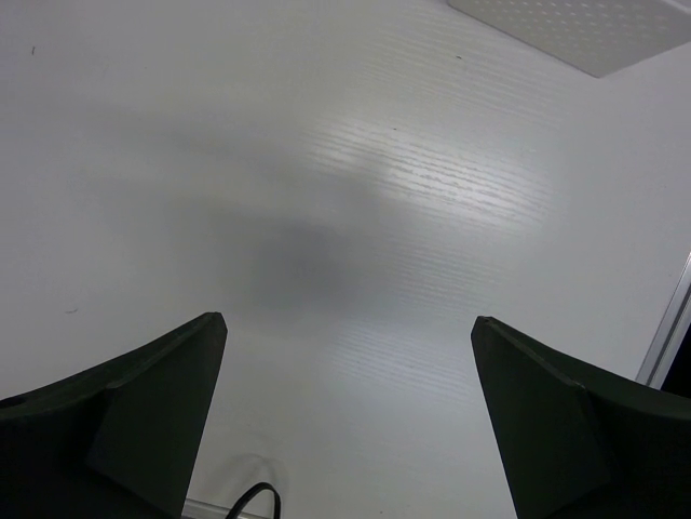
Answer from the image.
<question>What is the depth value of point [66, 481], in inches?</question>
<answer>2.7 in, roughly.</answer>
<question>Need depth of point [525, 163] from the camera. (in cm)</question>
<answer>About 29.9 cm.</answer>
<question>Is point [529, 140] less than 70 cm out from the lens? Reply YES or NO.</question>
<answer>YES</answer>
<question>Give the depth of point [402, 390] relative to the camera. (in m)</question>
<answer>Its depth is about 0.338 m.</answer>
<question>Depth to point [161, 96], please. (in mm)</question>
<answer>296 mm.</answer>
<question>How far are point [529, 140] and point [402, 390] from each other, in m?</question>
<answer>It's about 0.210 m.</answer>
